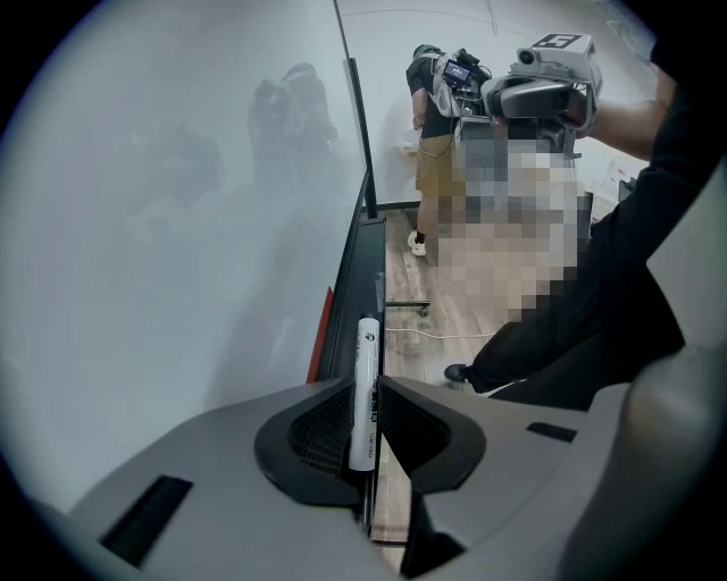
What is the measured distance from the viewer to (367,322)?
0.122 metres

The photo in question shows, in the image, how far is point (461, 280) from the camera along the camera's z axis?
1.101 m

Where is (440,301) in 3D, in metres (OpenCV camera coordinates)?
(0.496, 0.059, 1.038)

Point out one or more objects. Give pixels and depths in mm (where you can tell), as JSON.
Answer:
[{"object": "red strip", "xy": [320, 335]}, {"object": "white whiteboard marker", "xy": [367, 386], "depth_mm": 110}, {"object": "black ledge", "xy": [354, 284], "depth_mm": 181}]

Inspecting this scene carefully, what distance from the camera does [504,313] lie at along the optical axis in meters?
0.919

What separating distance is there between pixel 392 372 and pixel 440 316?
1.452ft

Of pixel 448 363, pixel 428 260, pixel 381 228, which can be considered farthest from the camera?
pixel 428 260

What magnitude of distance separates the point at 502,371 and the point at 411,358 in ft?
1.514

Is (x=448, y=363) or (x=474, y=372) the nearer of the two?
(x=474, y=372)

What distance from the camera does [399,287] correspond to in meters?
1.145

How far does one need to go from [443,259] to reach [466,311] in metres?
0.460

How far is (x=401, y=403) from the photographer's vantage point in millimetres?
81

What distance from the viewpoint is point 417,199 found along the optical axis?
5.492 ft

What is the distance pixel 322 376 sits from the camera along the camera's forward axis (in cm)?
12.1

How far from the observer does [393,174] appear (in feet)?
4.969

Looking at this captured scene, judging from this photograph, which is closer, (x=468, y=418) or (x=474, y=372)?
(x=468, y=418)

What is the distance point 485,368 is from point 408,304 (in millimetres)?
535

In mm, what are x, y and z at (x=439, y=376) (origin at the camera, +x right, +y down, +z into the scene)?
(398, 439, 797)
